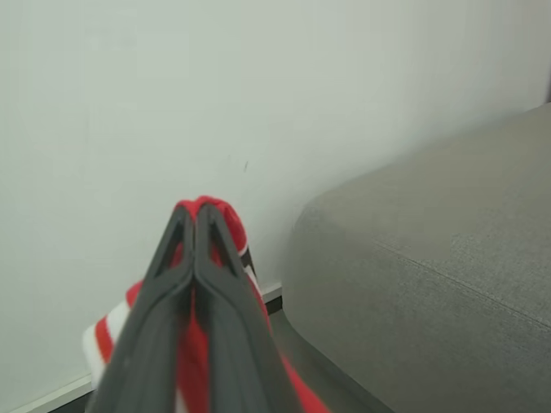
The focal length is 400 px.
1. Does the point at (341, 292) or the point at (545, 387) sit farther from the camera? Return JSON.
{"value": "point at (341, 292)"}
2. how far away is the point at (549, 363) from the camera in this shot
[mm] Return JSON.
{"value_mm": 431}
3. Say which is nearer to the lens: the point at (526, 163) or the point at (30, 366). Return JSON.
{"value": "point at (30, 366)"}
